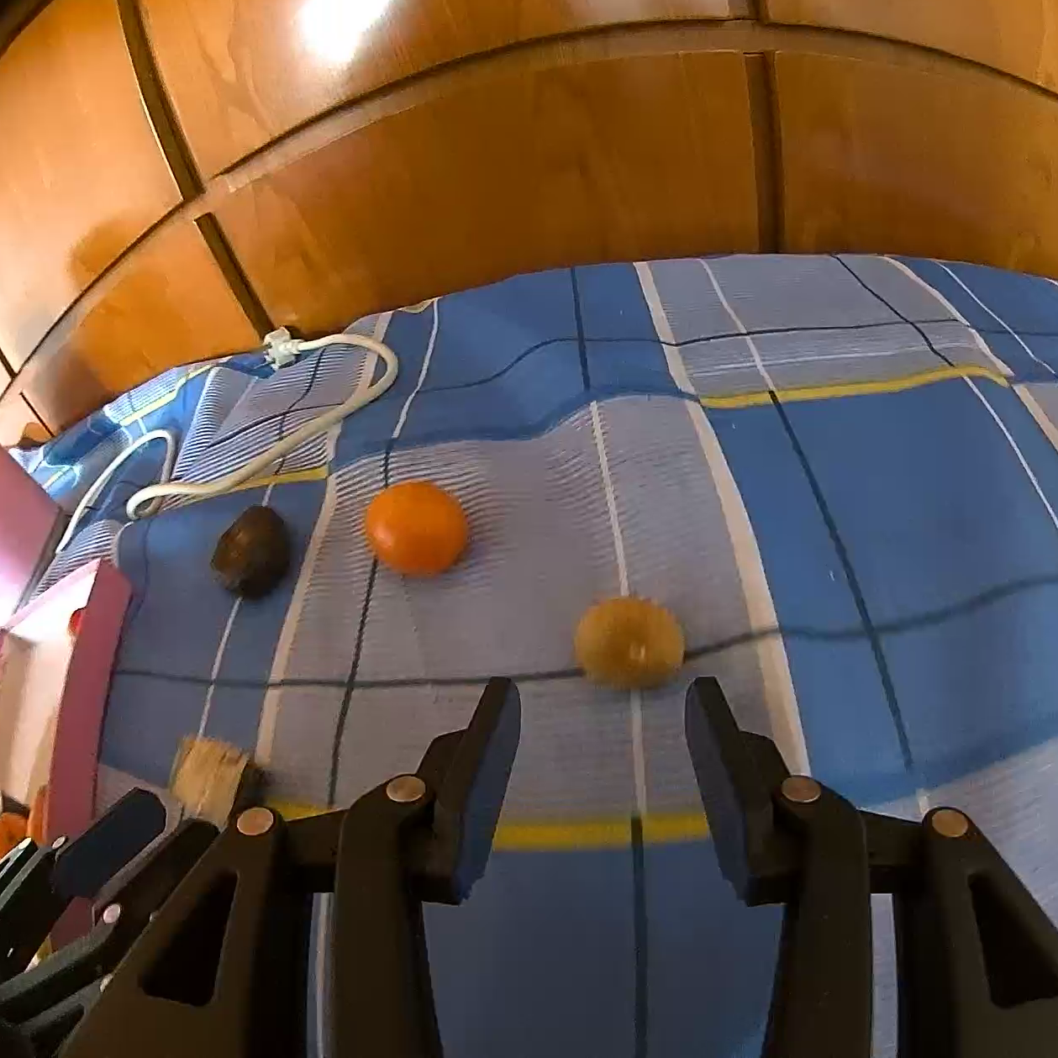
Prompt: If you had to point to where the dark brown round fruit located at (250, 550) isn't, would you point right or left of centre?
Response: Right.

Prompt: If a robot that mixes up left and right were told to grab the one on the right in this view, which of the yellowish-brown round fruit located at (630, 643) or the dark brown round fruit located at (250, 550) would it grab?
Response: The dark brown round fruit.

